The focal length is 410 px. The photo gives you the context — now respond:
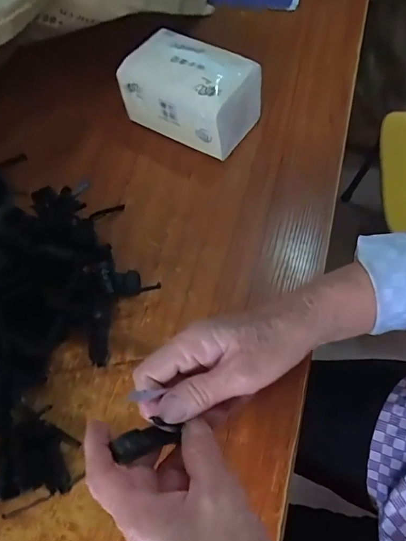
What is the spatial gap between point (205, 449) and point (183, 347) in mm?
62

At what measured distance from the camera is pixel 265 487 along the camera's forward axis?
297 mm

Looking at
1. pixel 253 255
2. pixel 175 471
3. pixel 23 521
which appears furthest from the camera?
pixel 253 255

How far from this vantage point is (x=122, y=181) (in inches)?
18.17

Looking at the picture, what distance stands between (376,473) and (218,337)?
0.28 metres

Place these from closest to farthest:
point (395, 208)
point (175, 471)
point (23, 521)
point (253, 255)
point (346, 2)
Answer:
point (175, 471)
point (23, 521)
point (253, 255)
point (346, 2)
point (395, 208)

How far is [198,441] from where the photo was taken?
0.785 ft

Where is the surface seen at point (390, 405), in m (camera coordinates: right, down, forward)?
(0.192, 0.139, 0.404)

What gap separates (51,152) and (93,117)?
0.219 ft

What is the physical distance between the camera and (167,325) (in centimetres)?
36.9

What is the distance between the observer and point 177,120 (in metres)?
0.45

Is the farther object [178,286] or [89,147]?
[89,147]

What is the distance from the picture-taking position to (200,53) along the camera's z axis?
430mm

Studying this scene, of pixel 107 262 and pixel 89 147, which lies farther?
pixel 89 147

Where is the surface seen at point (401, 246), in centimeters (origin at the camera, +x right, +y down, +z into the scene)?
(14.3, -1.7, 28.9)

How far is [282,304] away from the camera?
268mm

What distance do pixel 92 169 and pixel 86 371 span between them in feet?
0.76

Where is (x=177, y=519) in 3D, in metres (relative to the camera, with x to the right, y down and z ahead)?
(-0.013, 0.128, 0.203)

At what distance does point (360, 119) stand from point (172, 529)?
107.9 centimetres

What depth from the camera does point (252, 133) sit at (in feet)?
1.59

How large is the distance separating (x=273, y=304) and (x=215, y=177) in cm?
21.7

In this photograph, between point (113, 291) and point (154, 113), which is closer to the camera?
point (113, 291)

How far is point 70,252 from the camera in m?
0.37
